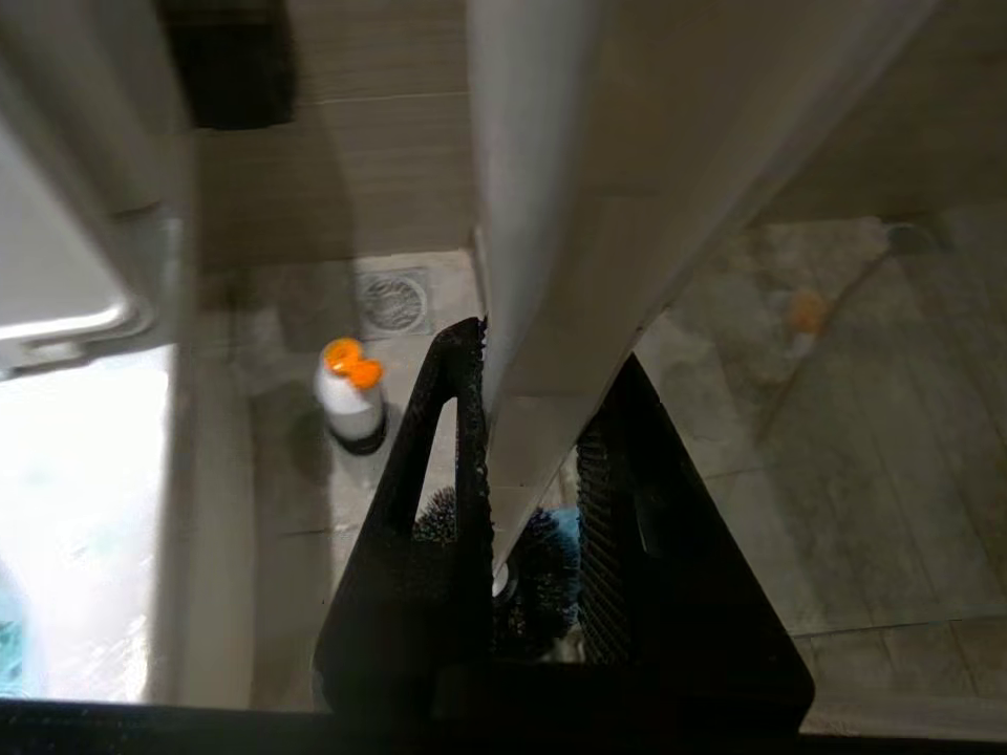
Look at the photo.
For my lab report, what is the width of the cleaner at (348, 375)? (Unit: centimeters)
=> Approx. 5.7 cm.
